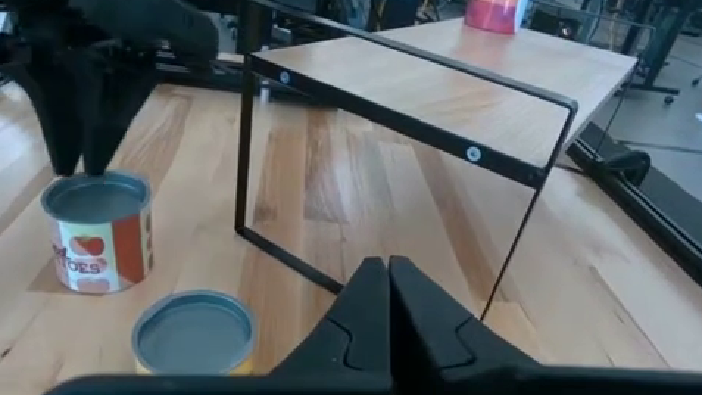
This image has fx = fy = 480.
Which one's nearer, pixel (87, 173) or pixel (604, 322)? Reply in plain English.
Pixel (87, 173) and pixel (604, 322) differ in depth, and the closer of them is pixel (87, 173).
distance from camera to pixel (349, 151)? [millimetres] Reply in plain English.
Seen from the camera, pixel (349, 151) lies at a depth of 555 millimetres.
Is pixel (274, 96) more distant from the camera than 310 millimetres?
Yes.
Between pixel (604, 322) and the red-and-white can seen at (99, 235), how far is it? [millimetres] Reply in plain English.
In the real scene, the red-and-white can seen at (99, 235) and pixel (604, 322) are separated by 365 millimetres, point to point.
